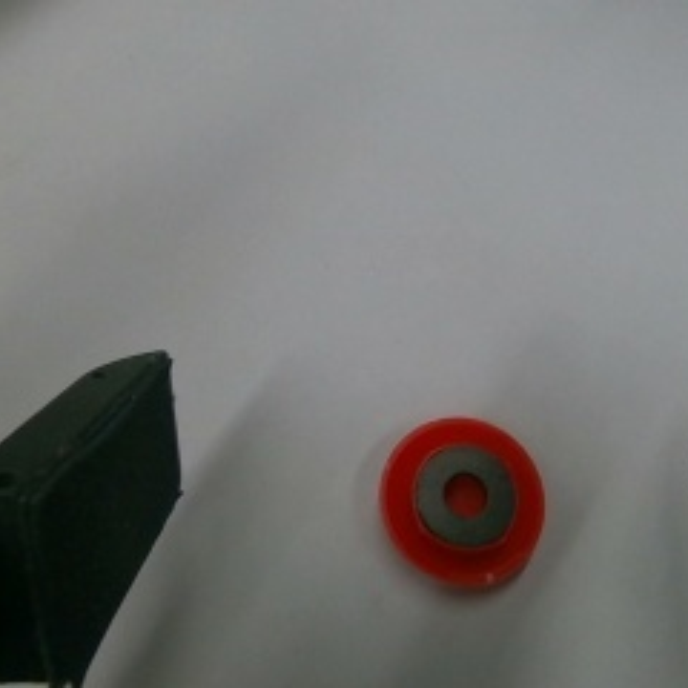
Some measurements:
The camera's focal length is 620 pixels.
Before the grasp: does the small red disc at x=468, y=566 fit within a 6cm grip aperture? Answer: yes
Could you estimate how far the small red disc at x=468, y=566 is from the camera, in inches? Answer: 4.1
